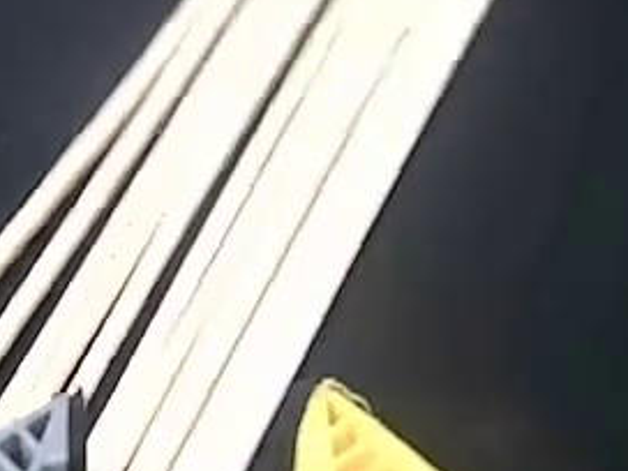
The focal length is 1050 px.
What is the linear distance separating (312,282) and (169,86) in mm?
65

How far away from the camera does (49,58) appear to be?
267mm

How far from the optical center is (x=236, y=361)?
9.03 inches

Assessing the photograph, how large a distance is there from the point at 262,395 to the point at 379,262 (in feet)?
0.133

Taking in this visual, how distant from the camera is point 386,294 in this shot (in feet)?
0.776

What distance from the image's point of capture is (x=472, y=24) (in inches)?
10.52

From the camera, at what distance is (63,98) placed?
0.858 feet

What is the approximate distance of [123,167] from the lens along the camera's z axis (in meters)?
0.251

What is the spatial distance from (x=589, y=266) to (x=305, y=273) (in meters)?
0.060

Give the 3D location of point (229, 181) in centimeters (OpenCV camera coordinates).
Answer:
(-2.0, -1.3, 24.9)

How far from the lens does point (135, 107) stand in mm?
259

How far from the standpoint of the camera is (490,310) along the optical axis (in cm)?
23.5

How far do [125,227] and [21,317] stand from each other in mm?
32

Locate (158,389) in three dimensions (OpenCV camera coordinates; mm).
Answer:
(-34, 34, 227)

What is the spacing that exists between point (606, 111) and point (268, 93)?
0.077 metres

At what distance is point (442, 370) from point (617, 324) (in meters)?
0.037

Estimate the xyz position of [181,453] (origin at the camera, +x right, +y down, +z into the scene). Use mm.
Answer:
(-28, 47, 221)

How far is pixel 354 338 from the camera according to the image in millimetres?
232
